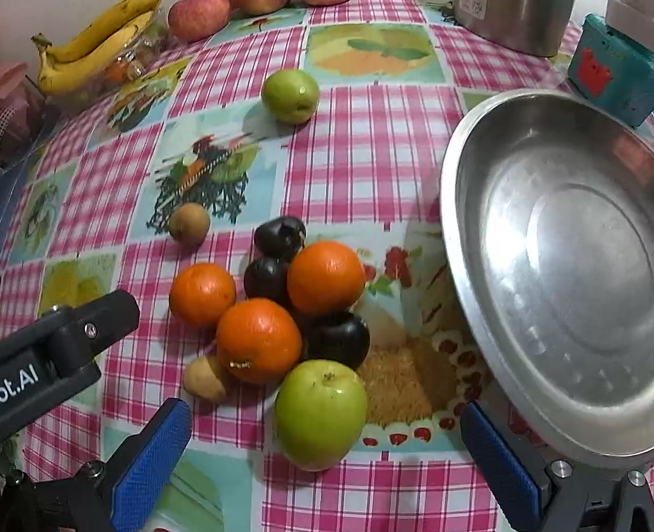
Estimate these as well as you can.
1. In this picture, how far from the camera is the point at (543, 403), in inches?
4.5 in.
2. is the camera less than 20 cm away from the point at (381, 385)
Yes.
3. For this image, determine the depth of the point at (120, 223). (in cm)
21.2 cm.
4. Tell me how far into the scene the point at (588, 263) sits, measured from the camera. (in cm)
14.6 cm.
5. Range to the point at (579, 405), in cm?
11.8 cm.
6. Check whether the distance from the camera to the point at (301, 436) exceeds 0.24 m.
No.
